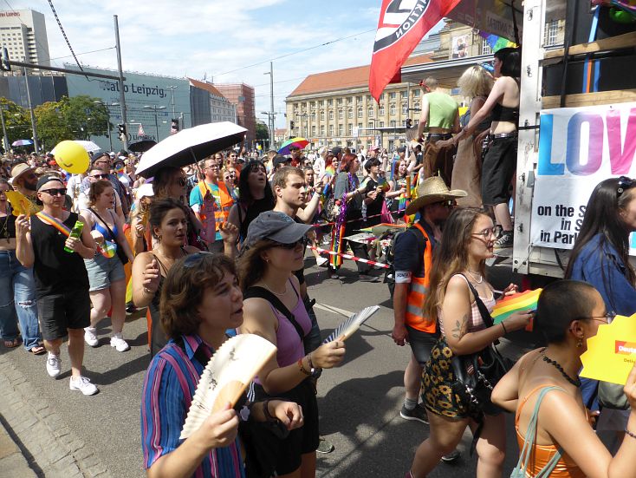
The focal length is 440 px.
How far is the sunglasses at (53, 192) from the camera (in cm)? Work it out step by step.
Edges: (40, 191), (66, 190)
Actual size across the view ~ 19.8 cm
Apparent size = sqrt((66 - 40)**2 + (191 - 190)**2) = 26 px
Distance = focal length * actual size / apparent size = 440 * 19.8 / 26 = 335.1 cm
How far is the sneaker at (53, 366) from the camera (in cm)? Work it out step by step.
Edges: (53, 354), (53, 377)
Actual size across the view ~ 21.4 cm
Apparent size = 377 - 354 = 23 px
Distance = focal length * actual size / apparent size = 440 * 21.4 / 23 = 409.4 cm
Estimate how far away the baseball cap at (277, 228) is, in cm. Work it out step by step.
Edges: (247, 230), (312, 226)
Actual size across the view ~ 27.5 cm
Apparent size = sqrt((312 - 247)**2 + (230 - 226)**2) = 65 px
Distance = focal length * actual size / apparent size = 440 * 27.5 / 65 = 186.2 cm
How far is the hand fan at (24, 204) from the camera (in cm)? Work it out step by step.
Edges: (6, 191), (34, 214)
Actual size across the view ~ 25.5 cm
Apparent size = sqrt((34 - 6)**2 + (214 - 191)**2) = 36 px
Distance = focal length * actual size / apparent size = 440 * 25.5 / 36 = 311.7 cm
